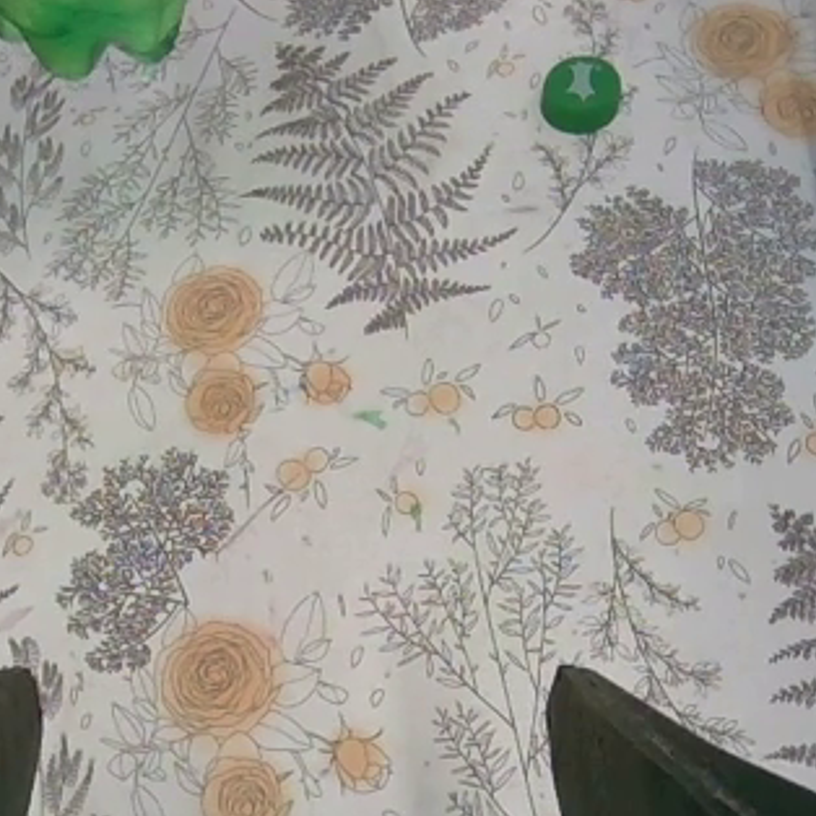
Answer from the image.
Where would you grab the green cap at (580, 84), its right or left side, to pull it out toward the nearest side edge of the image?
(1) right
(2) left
(1)

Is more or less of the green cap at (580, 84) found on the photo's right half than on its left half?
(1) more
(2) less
(1)

